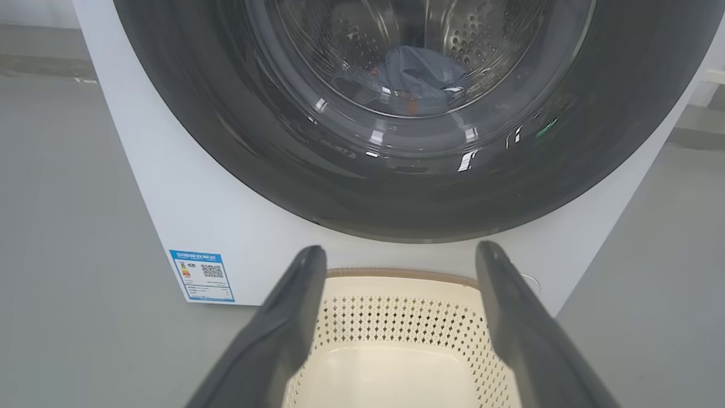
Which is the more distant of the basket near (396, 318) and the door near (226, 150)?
the basket
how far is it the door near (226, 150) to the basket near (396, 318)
12.7 inches
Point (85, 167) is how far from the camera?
31.6 inches
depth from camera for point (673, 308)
24.2 inches
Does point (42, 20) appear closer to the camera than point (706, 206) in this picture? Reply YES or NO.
NO
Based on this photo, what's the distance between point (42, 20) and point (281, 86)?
45.4 inches
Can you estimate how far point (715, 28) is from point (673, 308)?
22.6 inches
